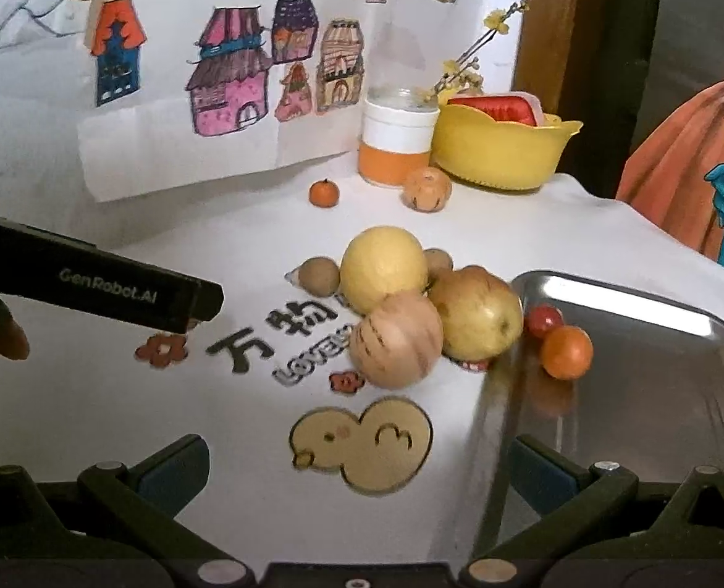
### I'd like the distance from the camera to the surface at x=292, y=272. A rough figure will do.
330mm

### Does the surface at x=543, y=85 appear deeper in the image than the surface at x=170, y=94? Answer yes or no.
yes

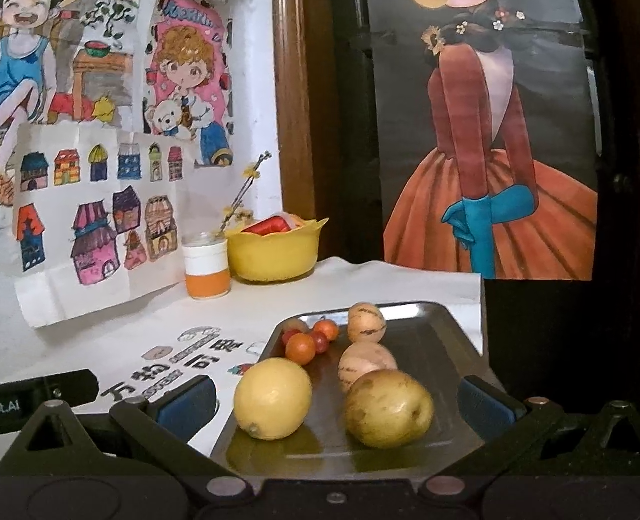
### I'd like the distance from the camera to the surface at x=105, y=154. A rough figure will do.
456mm

### Does the surface at x=178, y=140 appear deeper in the image than the surface at x=474, y=164? Answer yes or no.
no

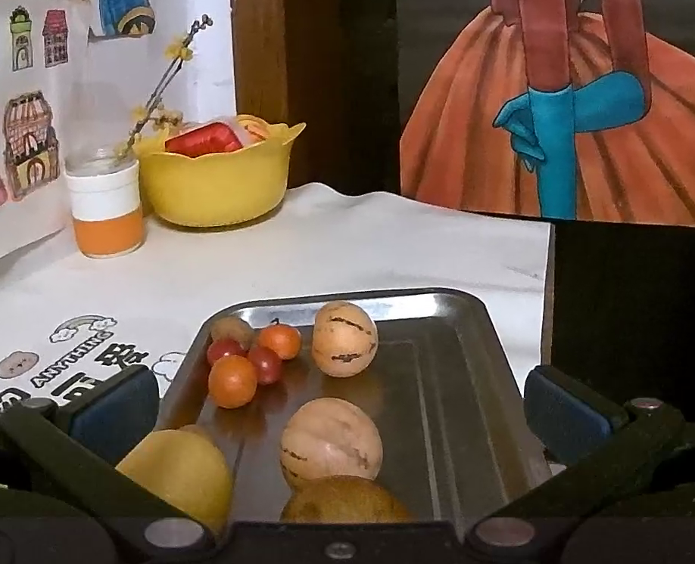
### I'd like the distance from the camera to the surface at x=369, y=286. A rough figure will do.
488mm

### Does the surface at x=172, y=199 appear deeper in the image than the surface at x=478, y=481? Answer yes or no.
yes

